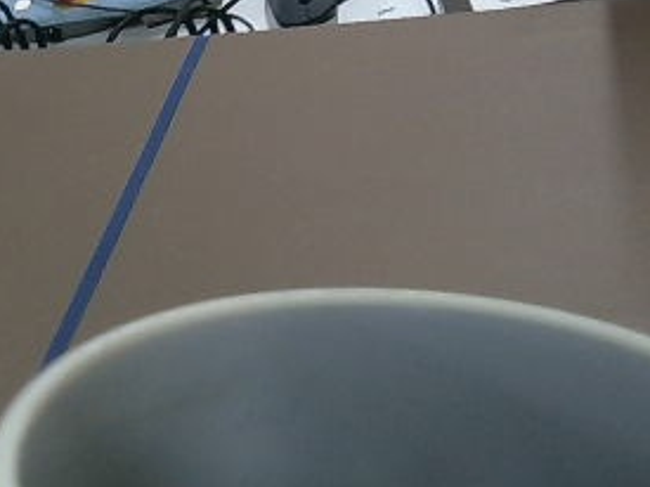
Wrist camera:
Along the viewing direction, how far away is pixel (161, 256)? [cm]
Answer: 54.3
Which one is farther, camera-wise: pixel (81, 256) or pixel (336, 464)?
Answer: pixel (81, 256)
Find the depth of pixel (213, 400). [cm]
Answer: 14.2
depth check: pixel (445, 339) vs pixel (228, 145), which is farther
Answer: pixel (228, 145)
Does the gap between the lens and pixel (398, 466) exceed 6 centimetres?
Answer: yes
